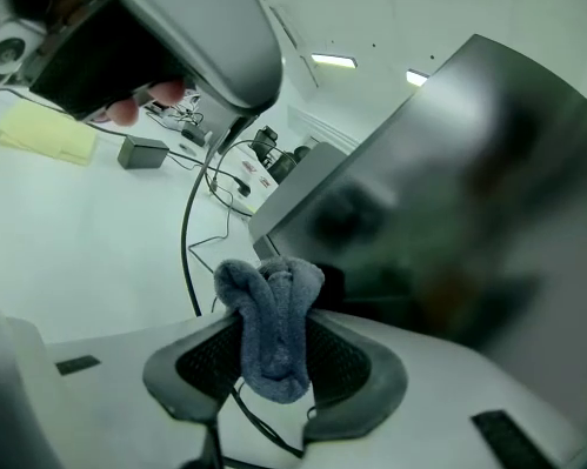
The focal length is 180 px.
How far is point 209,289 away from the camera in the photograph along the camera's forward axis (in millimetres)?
220

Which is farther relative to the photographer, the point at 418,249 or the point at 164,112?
the point at 164,112

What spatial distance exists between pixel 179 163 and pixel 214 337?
1.485 ft

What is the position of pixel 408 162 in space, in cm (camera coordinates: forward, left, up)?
(10.9, -8.3, 4.9)

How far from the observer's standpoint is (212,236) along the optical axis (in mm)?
297

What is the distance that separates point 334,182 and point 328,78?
547.9cm

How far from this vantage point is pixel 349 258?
11.9cm

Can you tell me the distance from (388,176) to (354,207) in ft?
0.109

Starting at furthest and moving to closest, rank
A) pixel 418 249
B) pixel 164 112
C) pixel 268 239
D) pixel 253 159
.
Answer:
pixel 253 159 > pixel 164 112 > pixel 268 239 > pixel 418 249

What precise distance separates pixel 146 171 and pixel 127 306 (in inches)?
10.58

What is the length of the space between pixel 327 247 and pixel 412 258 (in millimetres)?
57

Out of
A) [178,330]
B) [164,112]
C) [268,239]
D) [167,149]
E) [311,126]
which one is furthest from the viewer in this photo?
[311,126]

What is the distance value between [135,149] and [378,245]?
36.9 cm

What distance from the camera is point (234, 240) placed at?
340mm

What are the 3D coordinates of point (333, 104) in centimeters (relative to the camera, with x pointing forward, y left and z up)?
(392.4, -111.1, 338.5)

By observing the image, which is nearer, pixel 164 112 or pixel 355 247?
pixel 355 247

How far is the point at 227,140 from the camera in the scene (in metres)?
0.580

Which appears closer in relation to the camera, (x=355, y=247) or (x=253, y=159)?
(x=355, y=247)

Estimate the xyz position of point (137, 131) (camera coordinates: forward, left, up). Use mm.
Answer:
(319, 409, 267)

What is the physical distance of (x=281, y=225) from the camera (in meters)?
0.159

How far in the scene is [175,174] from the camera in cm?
33.5

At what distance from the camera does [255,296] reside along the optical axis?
0.083 metres

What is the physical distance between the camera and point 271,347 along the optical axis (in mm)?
83
